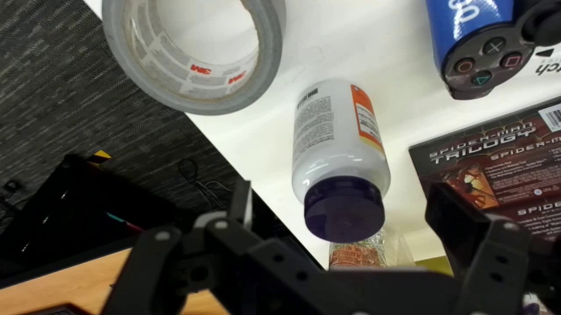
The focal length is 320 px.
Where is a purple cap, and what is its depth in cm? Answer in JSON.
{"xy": [343, 206], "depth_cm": 17.9}
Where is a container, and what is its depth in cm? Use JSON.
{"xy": [339, 163], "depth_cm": 18.4}
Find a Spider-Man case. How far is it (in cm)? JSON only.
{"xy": [495, 160], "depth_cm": 24.4}
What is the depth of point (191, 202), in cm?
158.7
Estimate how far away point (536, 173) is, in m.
0.22
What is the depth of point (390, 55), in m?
0.23
